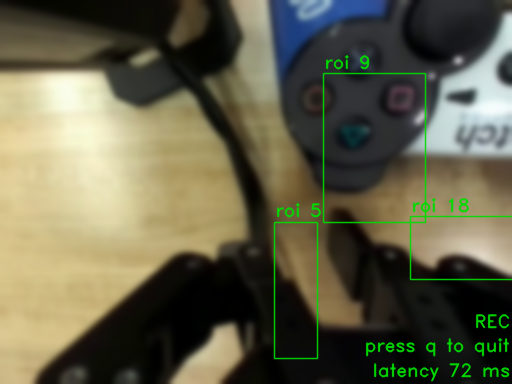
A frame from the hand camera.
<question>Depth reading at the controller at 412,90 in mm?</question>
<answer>129 mm, roughly.</answer>
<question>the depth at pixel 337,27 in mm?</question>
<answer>It's 126 mm away.</answer>
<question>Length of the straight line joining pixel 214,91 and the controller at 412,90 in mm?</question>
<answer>About 86 mm.</answer>
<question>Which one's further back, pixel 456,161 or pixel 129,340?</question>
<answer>I think pixel 456,161.</answer>
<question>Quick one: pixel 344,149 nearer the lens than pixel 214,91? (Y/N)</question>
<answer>Y</answer>
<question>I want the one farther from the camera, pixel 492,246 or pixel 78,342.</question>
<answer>It would be pixel 492,246.</answer>
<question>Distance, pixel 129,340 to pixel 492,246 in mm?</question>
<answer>Somewhere around 160 mm.</answer>
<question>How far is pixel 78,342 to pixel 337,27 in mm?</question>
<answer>116 mm</answer>
